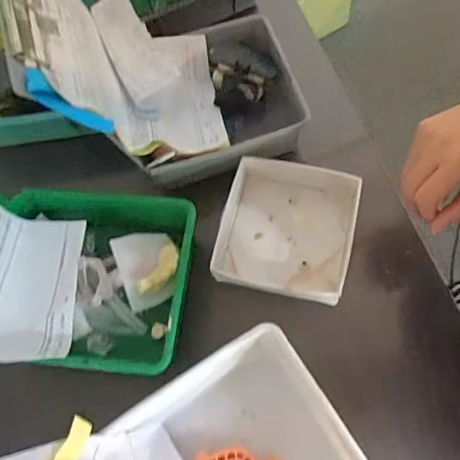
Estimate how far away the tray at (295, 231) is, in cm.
47.5
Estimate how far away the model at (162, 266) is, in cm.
43.7
